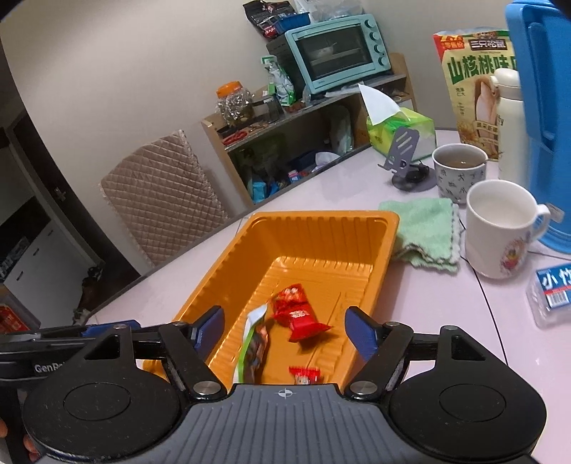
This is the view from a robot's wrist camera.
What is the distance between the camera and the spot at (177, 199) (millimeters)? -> 1037 mm.
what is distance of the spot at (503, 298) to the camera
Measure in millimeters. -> 212 mm.
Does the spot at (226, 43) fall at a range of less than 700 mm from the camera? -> No.
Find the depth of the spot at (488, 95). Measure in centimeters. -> 29.3 cm.
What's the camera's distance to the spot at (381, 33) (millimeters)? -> 865 mm.
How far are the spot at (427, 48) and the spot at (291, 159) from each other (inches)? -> 33.7 in.
